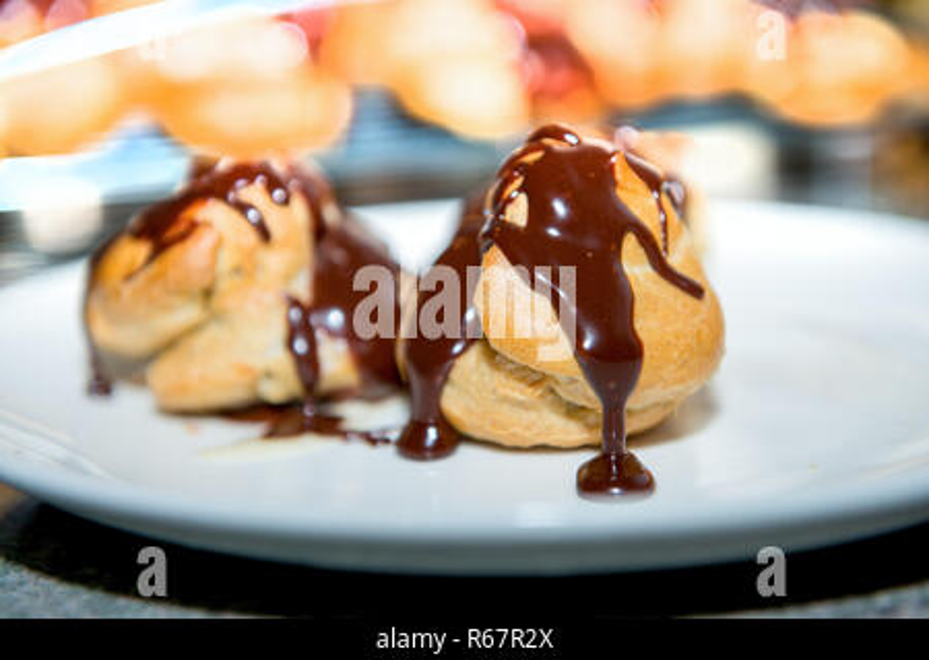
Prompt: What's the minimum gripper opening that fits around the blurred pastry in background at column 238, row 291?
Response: 2.3 inches

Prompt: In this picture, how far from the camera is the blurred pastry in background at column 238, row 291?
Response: 12.2 inches

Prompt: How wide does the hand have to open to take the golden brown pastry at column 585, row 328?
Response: 2.1 inches

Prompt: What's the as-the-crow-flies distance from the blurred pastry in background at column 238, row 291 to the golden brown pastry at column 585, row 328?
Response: 2.9 inches

